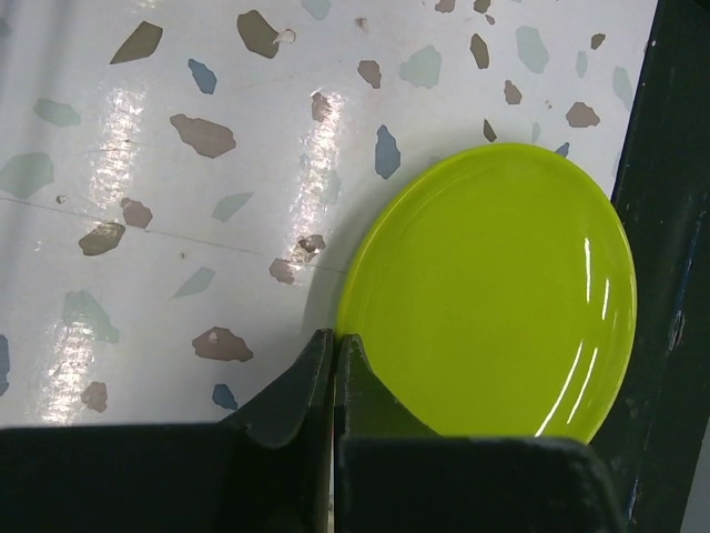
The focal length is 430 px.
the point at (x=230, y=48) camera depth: 5.6 inches
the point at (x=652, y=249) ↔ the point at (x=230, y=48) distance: 8.7 inches
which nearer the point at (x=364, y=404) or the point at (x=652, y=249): the point at (x=364, y=404)
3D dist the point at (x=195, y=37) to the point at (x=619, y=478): 11.2 inches
